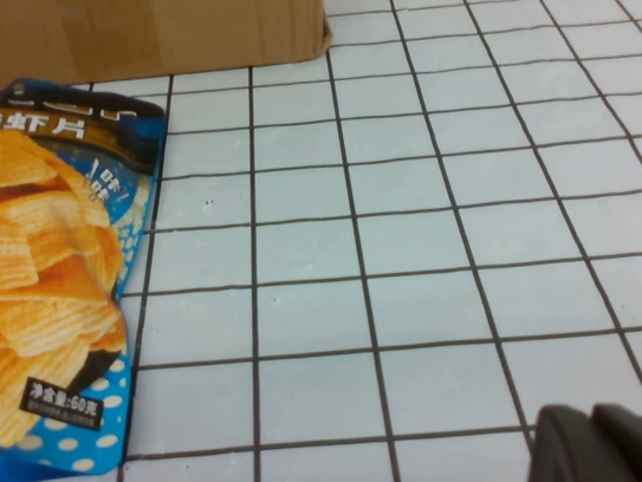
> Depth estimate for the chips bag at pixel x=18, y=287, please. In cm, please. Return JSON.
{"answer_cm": 25.5}
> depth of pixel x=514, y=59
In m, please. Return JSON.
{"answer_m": 0.431}
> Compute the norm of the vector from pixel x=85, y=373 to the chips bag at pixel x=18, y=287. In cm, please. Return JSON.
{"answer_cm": 3.9}
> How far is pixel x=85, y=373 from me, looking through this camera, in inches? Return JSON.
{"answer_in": 10.1}
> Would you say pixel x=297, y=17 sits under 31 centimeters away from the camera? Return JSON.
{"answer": false}
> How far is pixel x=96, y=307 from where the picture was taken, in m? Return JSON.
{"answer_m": 0.272}
